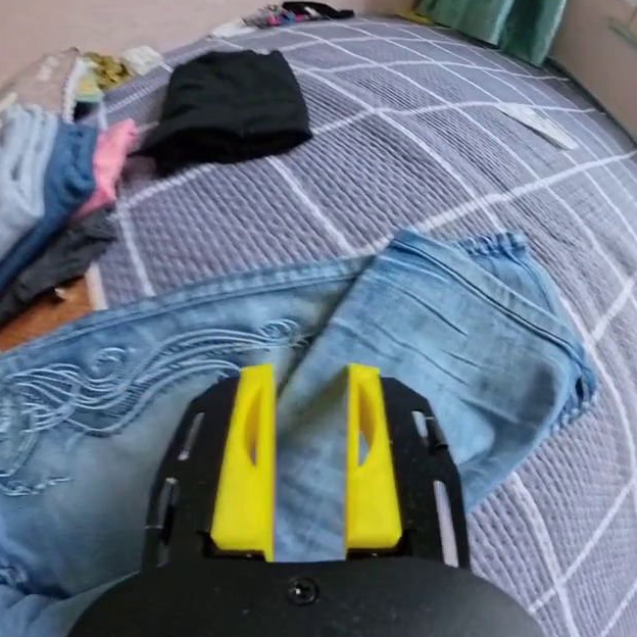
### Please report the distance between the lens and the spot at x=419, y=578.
4 centimetres

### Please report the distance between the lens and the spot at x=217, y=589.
4 centimetres

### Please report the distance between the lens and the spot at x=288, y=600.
3 centimetres

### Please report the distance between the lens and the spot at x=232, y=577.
4 centimetres

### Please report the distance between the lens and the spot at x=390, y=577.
4 centimetres

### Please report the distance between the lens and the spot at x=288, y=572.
4 centimetres

